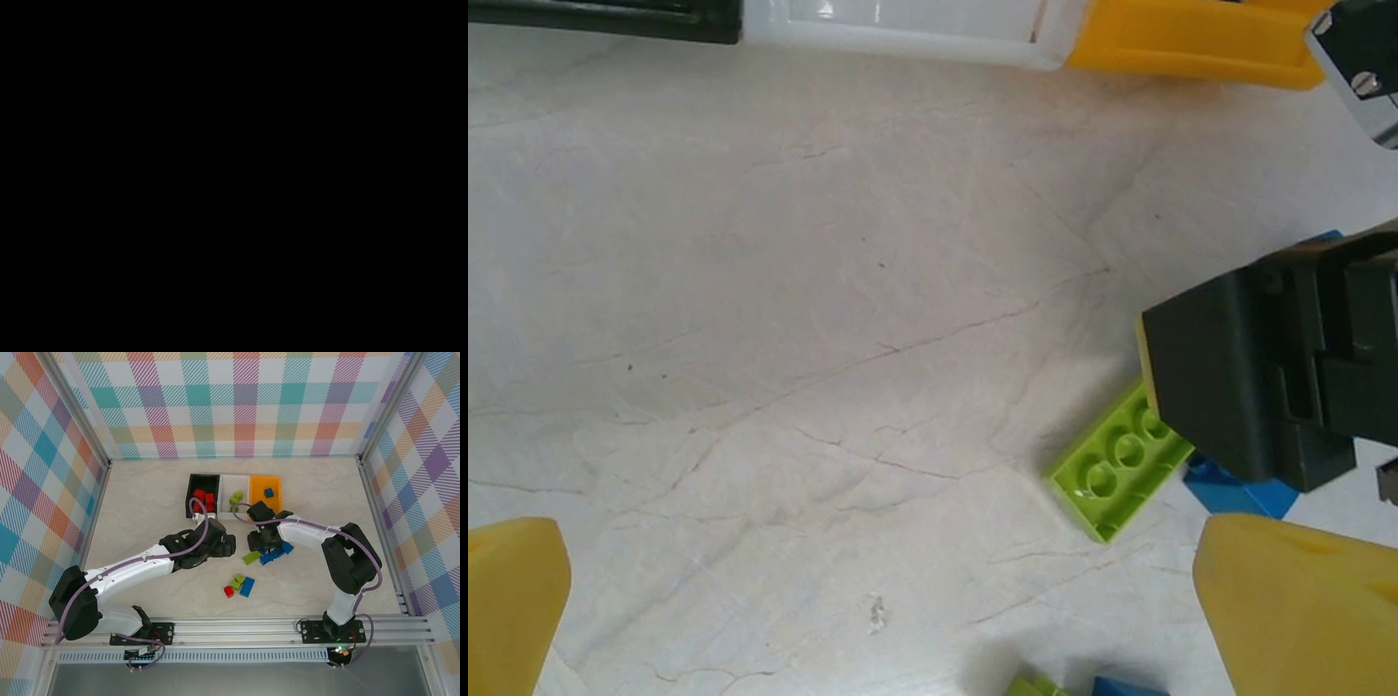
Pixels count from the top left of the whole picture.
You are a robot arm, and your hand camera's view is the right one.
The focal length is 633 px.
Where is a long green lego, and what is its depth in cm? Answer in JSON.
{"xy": [1123, 461], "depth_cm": 23.1}
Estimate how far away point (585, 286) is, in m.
0.213
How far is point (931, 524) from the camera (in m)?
0.222
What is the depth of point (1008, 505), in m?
0.229
